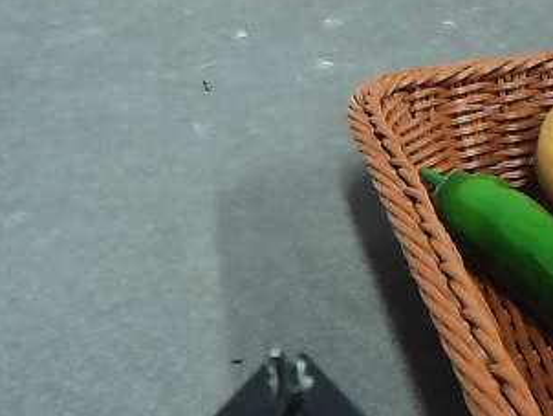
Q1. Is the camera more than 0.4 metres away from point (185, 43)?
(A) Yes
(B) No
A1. (A)

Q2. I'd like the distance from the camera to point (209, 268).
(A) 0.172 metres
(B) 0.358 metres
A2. (B)

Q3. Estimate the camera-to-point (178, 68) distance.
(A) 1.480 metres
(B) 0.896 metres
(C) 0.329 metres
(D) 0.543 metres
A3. (D)

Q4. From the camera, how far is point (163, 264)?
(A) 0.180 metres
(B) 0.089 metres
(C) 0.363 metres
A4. (C)

